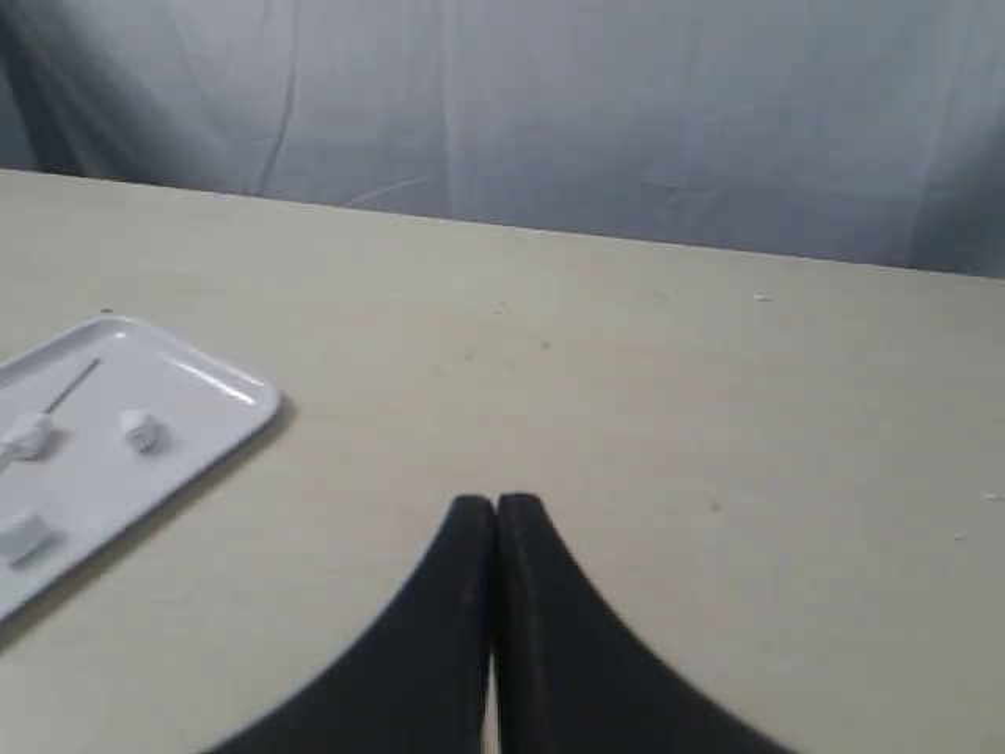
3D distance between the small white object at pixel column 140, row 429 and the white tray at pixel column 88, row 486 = 0.04 m
